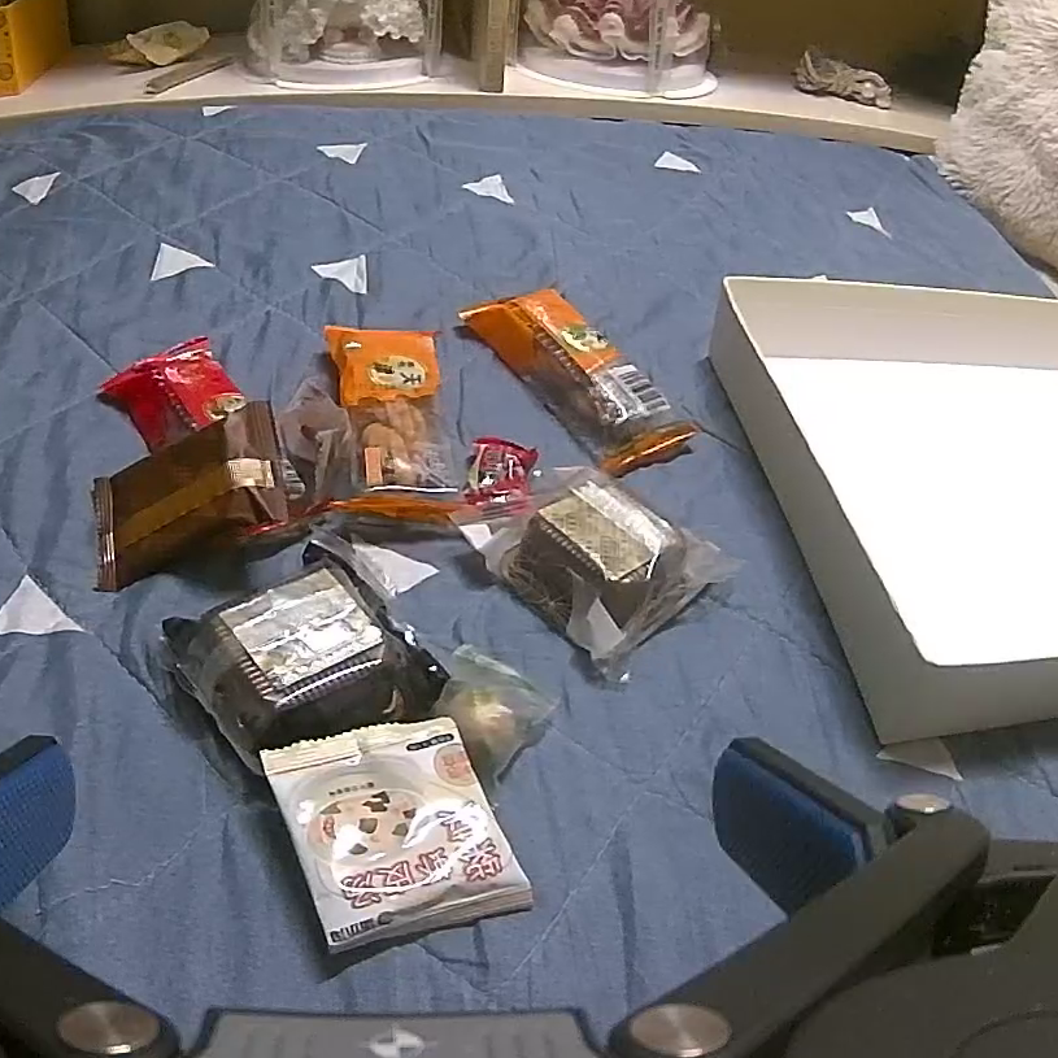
Compared with the left side of the image, does the right side show more or less of the box near x=1019, y=506? -> more
Someone sees this photo directly on a screen. Which half, right or left, should they look at to find the part of the box near x=1019, y=506? -> right
